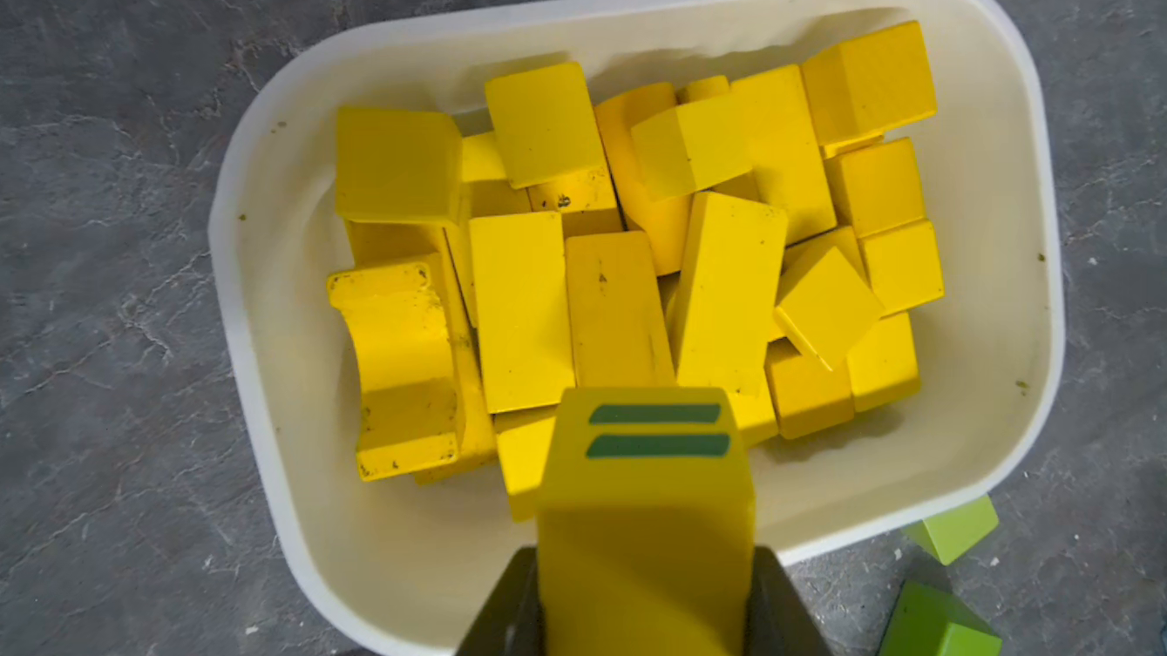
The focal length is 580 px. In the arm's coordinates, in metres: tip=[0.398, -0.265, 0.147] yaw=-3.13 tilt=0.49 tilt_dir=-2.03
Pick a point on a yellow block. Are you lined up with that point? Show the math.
Yellow block: at (645, 497)
Where the gripper would land: (638, 582)
Gap right in the picture ~ -0.004 m
Gap up in the picture ~ 0.021 m
Picture right, in the arm's axes = (cos(yaw), sin(yaw)) = (cos(-3.13), sin(-3.13)) = (-1.000, -0.012)
Picture up, in the arm's axes = (-sin(yaw), cos(yaw)) = (0.012, -1.000)
Move = gap right * picture right + gap up * picture up = -0.004 * (-1.000, -0.012) + 0.021 * (0.012, -1.000) = (0.004, -0.021) m
Goal = tip + move = (0.398, -0.265) + (0.004, -0.021) = (0.402, -0.286) m
Length of the move = sqrt(0.004**2 + (-0.021)**2) = 0.021 m
Lined up (within 0.02 m)? 0.021 >= 0.02, so no
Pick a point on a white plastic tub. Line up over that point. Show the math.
White plastic tub: at (396, 552)
Where the gripper would land: (638, 582)
Gap right in the picture ~ -0.053 m
Gap up in the picture ~ -0.037 m, ignoring height (the point only appears above the landing spot because of the viewpoint)
Picture right, in the arm's axes = (cos(yaw), sin(yaw)) = (cos(-3.13), sin(-3.13)) = (-1.000, -0.012)
Picture up, in the arm's axes = (-sin(yaw), cos(yaw)) = (0.012, -1.000)
Move = gap right * picture right + gap up * picture up = -0.053 * (-1.000, -0.012) + (-0.037) * (0.012, -1.000) = (0.053, 0.038) m
Goal = tip + move = (0.398, -0.265) + (0.053, 0.038) = (0.451, -0.227) m
Length of the move = sqrt(0.053**2 + 0.038**2) = 0.065 m
Lined up before moving (within 0.02 m)? 0.065 >= 0.02, so no
